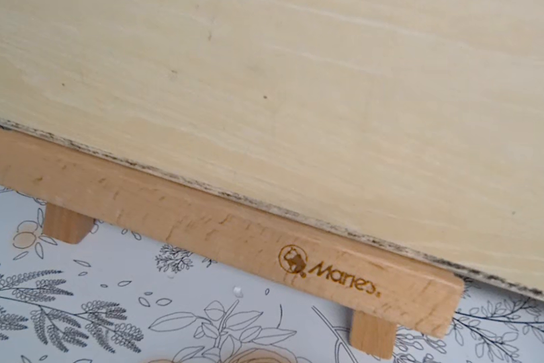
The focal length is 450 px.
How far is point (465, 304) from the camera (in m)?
0.22
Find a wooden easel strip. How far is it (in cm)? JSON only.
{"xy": [390, 286], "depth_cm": 15.4}
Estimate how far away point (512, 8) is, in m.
0.13
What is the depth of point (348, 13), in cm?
14.4
